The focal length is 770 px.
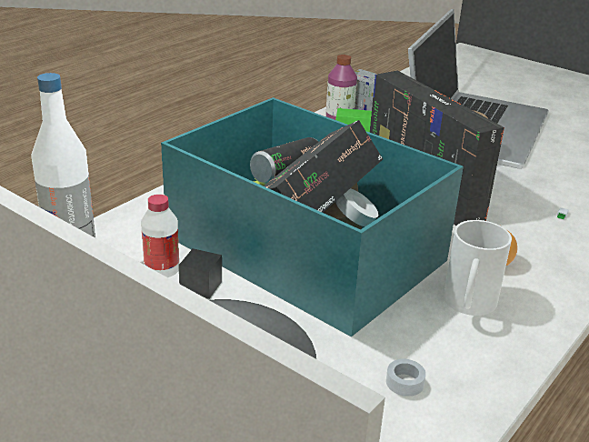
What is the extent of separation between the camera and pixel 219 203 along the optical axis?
3.778ft

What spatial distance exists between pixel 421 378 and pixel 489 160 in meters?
0.45

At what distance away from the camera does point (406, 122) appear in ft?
4.58

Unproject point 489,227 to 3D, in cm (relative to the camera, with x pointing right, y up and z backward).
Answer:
(28.5, -1.0, -113.3)

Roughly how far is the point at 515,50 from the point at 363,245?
1.33 meters

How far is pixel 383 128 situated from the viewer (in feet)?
4.80

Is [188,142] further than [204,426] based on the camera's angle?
Yes

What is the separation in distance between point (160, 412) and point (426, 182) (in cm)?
65.3

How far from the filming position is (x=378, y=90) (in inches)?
56.99

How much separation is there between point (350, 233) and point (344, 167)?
177 millimetres

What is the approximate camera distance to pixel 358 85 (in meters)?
1.70

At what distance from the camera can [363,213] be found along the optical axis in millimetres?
1144

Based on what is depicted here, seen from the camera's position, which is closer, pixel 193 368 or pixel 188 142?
pixel 193 368

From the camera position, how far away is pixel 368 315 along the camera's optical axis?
1091 mm

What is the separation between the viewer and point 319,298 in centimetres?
108.6

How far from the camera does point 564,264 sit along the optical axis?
125.2cm

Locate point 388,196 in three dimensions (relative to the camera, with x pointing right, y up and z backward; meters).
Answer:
(0.154, 0.039, -1.269)

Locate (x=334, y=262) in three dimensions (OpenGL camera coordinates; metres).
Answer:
(0.054, -0.055, -1.038)

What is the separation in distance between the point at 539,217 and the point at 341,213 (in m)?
0.41

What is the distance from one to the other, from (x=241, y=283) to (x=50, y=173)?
320 millimetres
